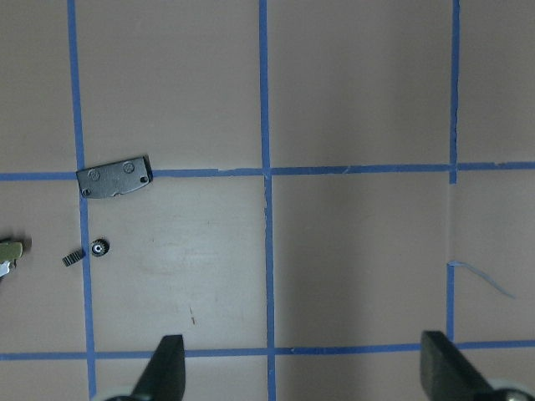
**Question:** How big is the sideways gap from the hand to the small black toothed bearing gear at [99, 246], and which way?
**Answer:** left 234 mm

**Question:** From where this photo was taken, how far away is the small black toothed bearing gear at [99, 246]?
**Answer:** roughly 498 mm

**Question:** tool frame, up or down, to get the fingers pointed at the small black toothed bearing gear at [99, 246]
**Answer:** down

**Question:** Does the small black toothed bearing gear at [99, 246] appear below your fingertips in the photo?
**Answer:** no

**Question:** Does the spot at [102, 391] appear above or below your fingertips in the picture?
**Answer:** below

